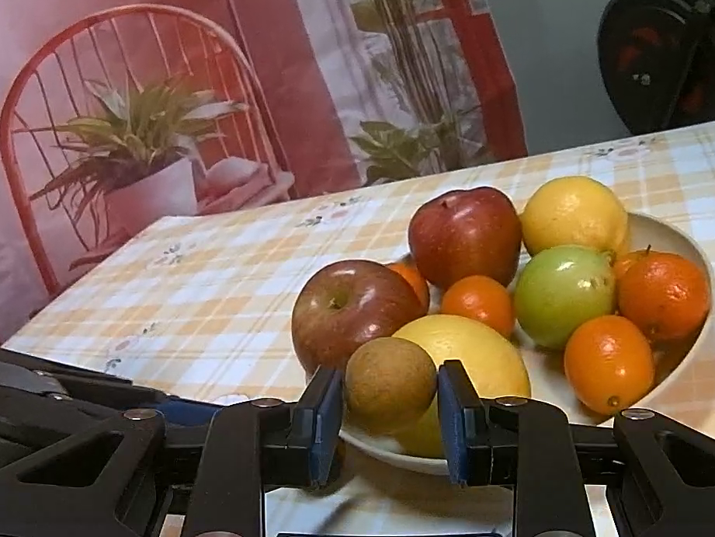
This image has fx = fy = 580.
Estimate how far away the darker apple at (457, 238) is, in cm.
30.6
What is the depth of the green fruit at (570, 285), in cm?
24.8
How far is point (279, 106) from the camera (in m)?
0.884
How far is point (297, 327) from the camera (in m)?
0.256
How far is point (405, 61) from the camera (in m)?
0.987
